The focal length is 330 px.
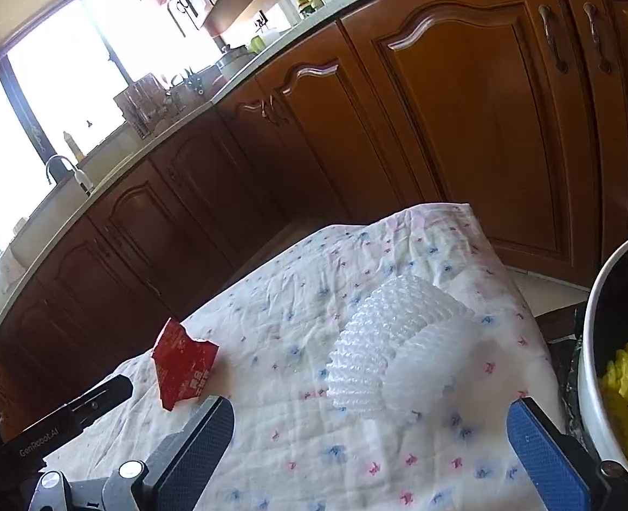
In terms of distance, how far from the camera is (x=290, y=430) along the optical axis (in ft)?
0.664

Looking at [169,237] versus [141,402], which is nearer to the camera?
[141,402]

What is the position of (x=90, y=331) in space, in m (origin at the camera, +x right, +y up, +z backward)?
(-1.007, -0.282, -1.214)

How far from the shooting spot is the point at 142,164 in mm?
1252

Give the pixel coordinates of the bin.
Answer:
(591, 364)

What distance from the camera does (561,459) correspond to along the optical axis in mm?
54

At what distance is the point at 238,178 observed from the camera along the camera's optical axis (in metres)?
1.467

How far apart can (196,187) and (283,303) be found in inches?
47.98

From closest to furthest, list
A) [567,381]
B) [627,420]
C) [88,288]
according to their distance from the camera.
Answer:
1. [627,420]
2. [567,381]
3. [88,288]

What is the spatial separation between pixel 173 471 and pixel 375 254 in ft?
0.848

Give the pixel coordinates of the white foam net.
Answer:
(396, 351)

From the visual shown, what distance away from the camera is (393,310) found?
0.156 m

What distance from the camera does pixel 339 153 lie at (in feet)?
3.176

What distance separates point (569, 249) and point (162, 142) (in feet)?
4.801

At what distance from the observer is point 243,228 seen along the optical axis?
1521mm

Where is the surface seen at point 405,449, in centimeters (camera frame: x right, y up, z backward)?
(4.6, -10.2, -15.1)

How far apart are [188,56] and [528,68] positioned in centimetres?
198.9

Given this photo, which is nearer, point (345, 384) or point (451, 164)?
point (345, 384)

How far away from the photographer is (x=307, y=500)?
0.155m
